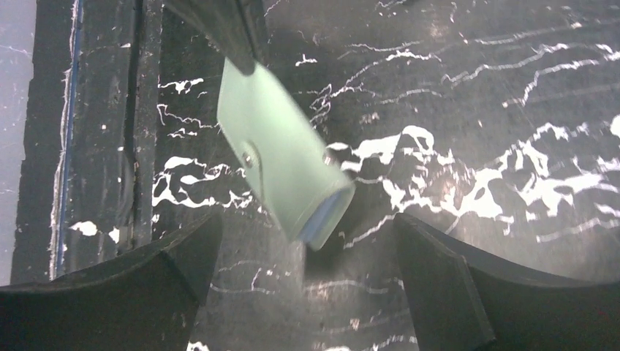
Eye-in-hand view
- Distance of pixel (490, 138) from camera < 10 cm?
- No
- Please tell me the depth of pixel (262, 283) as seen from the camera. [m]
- Approx. 0.221 m
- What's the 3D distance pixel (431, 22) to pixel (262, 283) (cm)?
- Approx. 21.0 cm
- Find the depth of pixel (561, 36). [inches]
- Approx. 7.3 in
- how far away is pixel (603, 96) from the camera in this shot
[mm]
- Approx. 176 mm
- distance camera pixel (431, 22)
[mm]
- Approx. 207 mm
